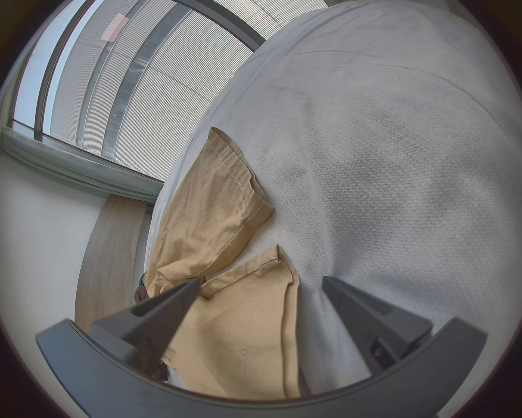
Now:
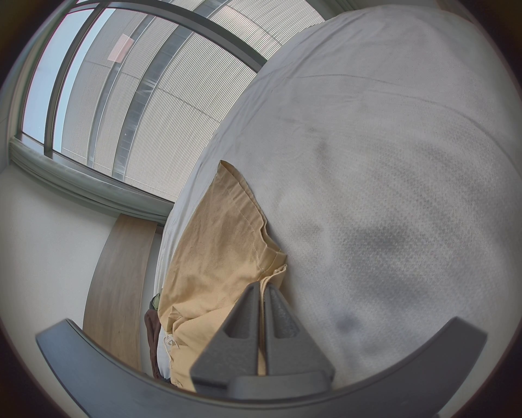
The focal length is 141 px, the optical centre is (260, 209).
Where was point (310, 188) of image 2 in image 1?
[295, 138]
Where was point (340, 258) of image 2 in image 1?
[321, 193]
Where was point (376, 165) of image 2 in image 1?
[355, 114]
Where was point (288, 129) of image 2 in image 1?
[278, 95]
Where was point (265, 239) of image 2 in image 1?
[253, 186]
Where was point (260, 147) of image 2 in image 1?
[251, 114]
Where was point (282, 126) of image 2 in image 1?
[273, 94]
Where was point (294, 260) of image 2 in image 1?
[278, 204]
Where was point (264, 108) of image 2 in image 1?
[258, 82]
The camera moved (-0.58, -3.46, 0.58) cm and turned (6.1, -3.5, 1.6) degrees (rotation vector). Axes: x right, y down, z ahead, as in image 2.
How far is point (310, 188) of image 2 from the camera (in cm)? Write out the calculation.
In image 1: (295, 138)
Lens distortion: too large to triangulate
Depth by eye ≈ 12.0 cm
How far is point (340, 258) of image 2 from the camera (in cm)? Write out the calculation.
In image 1: (321, 193)
Lens distortion: too large to triangulate
Depth by eye ≈ 8.2 cm
